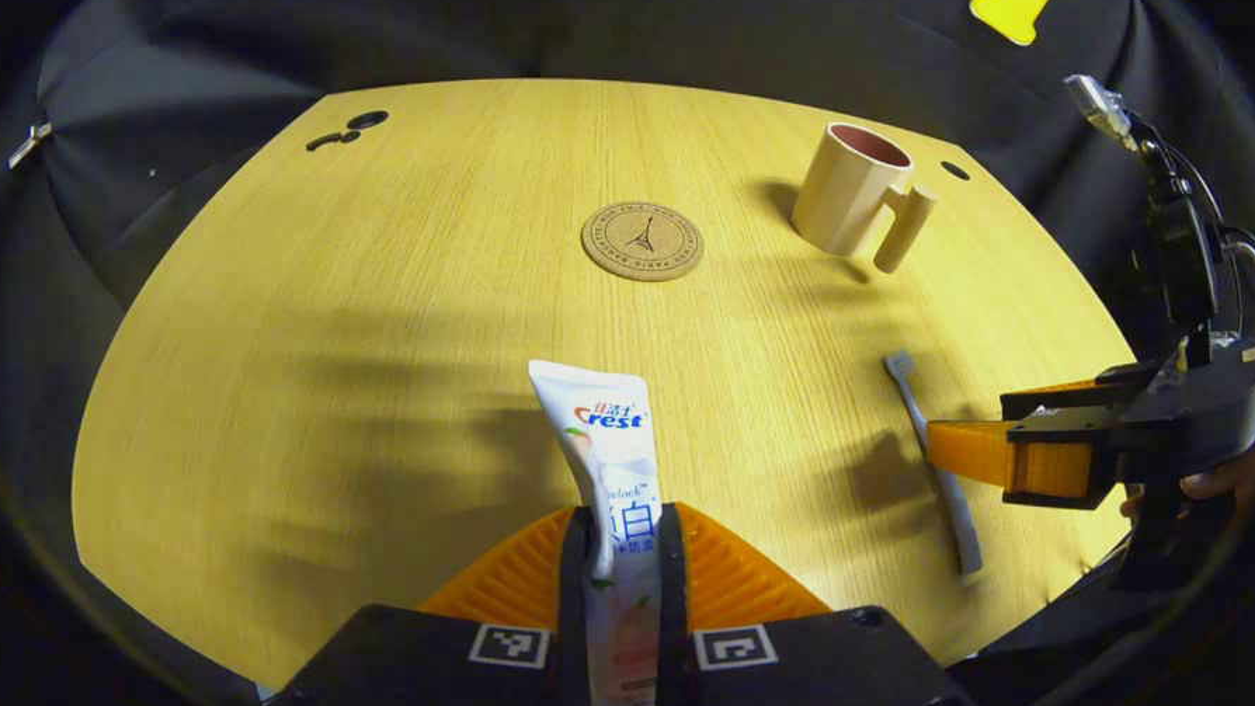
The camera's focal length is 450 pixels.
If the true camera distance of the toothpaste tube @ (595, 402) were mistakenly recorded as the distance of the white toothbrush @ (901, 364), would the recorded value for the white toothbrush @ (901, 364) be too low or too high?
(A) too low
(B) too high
(A) too low
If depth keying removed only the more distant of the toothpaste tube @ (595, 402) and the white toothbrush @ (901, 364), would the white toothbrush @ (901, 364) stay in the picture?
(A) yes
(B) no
(B) no
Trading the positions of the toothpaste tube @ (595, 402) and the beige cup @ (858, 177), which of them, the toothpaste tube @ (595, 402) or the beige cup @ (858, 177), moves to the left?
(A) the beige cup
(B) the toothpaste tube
(A) the beige cup
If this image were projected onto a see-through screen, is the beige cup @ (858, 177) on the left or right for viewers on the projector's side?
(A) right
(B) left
(A) right
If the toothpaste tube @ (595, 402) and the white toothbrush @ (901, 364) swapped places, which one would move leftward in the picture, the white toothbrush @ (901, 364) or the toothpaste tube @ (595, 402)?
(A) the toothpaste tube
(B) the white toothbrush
(B) the white toothbrush
